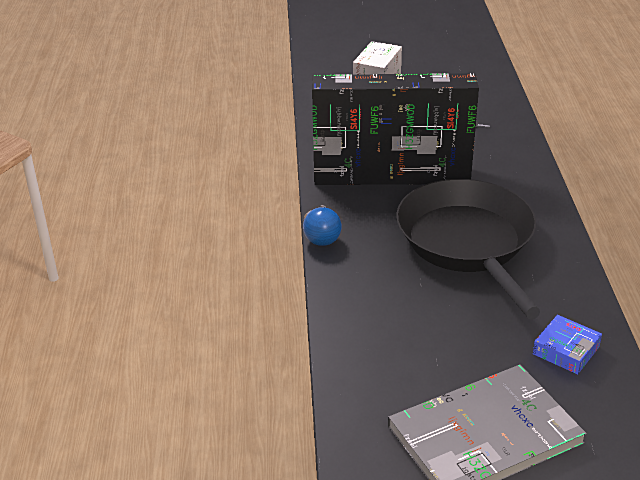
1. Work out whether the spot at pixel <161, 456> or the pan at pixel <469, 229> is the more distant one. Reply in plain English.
Comparing the spot at pixel <161, 456> with the pan at pixel <469, 229>, the object at greater depth is the spot at pixel <161, 456>.
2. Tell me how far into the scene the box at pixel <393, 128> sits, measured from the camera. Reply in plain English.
The range from the camera to the box at pixel <393, 128> is 1.83 meters.
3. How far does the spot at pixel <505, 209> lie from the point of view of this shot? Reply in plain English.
The camera is separated from the spot at pixel <505, 209> by 1.81 meters.
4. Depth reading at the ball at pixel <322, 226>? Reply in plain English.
From where the picture was taken, the ball at pixel <322, 226> is about 1.72 meters away.
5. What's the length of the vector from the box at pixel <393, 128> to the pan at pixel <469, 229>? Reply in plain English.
Measured in 3D, the distance from the box at pixel <393, 128> to the pan at pixel <469, 229> is 0.23 meters.
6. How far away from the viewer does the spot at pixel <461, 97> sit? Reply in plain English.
Seen from the camera, the spot at pixel <461, 97> lies at a depth of 1.80 meters.
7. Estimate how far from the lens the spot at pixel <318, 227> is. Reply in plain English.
The distance between the camera and the spot at pixel <318, 227> comes out to 1.72 meters.
